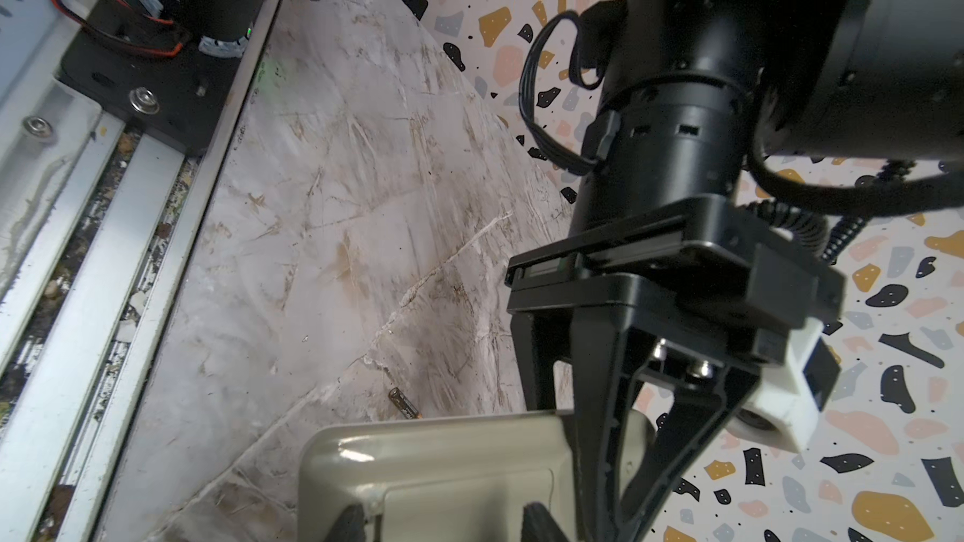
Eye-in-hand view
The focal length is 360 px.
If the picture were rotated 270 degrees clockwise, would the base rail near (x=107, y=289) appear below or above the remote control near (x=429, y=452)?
below
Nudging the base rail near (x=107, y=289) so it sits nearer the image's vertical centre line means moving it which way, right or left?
right
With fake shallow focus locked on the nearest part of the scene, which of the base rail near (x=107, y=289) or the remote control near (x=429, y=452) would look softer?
the base rail
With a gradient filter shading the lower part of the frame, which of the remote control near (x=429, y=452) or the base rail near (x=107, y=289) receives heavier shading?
the remote control
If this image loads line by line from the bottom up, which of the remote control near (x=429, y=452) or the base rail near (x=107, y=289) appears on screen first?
the remote control
